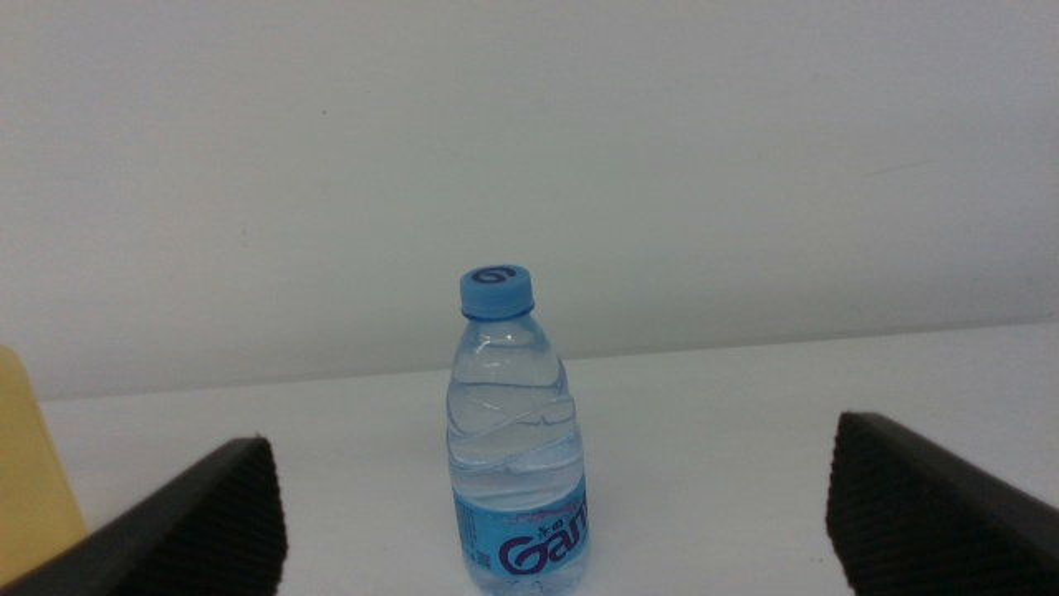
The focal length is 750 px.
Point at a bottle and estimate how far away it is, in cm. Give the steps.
Pixel: (517, 462)
Edges: (446, 436), (578, 425)
Size in the image = sqrt((578 - 446)**2 + (436 - 425)**2) = 132 px
Actual size ~ 6.0 cm
Distance = focal length * actual size / size in the image = 750 * 6.0 / 132 = 34.1 cm
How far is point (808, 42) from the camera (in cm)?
56.0
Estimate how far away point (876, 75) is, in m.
0.57
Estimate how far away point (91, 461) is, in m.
0.52
